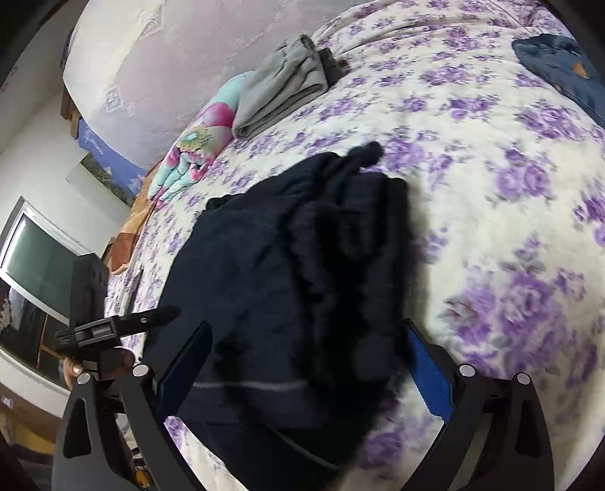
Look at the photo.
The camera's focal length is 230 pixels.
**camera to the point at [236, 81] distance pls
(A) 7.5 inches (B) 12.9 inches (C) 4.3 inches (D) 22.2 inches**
D

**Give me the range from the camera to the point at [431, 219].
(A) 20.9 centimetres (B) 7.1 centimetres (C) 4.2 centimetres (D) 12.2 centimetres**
D

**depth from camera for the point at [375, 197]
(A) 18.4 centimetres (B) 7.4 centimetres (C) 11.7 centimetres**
C

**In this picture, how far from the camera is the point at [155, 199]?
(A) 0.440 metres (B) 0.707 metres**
B

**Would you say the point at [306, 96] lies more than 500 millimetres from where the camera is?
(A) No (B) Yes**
A

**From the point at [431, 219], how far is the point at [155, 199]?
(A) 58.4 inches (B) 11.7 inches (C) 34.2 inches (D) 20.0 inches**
C

